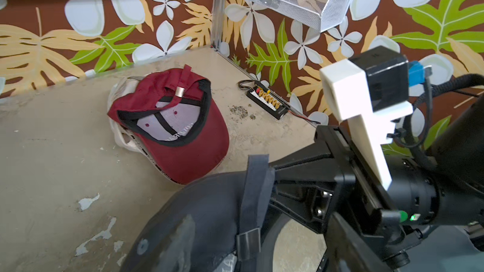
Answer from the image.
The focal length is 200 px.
Gripper needs to go left or right to reach the buckle @ (248, 242)? Return JSON.
Answer:
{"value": "left"}
What distance lies between the strap @ (253, 185) and the tips of the gripper (centimetres)? Round it. Return JSON.
Answer:
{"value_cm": 6}
What's the along-axis gap between the gripper tips and the buckle @ (248, 242) (centimetres)? Round it. Return JSON.
Answer:
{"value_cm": 3}
In the wrist camera's image, what's the vertical gap between the buckle @ (248, 242) and the gripper's pointing direction (centimetres)? Round it. Return JSON. Positive means down.
Answer:
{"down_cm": 6}
